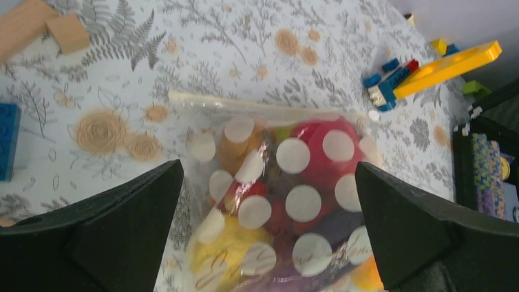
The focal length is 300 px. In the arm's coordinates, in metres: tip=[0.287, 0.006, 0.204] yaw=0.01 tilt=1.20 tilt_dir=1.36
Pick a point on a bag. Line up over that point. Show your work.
Bag: at (279, 240)
Spot straight below the gripper: (180, 190)
Offset right in the picture ≈ 0.044 m
Offset up in the picture ≈ -0.040 m
Picture right, in the arm's axes = (cos(yaw), sin(yaw)) = (cos(0.01), sin(0.01)) = (1.000, 0.010)
Picture up, in the arm's axes = (-sin(yaw), cos(yaw)) = (-0.010, 1.000)
Move = offset right × picture right + offset up × picture up = 0.044 × (1.000, 0.010) + (-0.040) × (-0.010, 1.000) = (0.044, -0.040) m
New position = tip + move = (0.287, 0.006) + (0.044, -0.040) = (0.331, -0.034) m
Length of the move = √(0.044² + (-0.040)²) = 0.059 m
Lined up to begin with (within 0.02 m)? 0.059 ≥ 0.02, so no
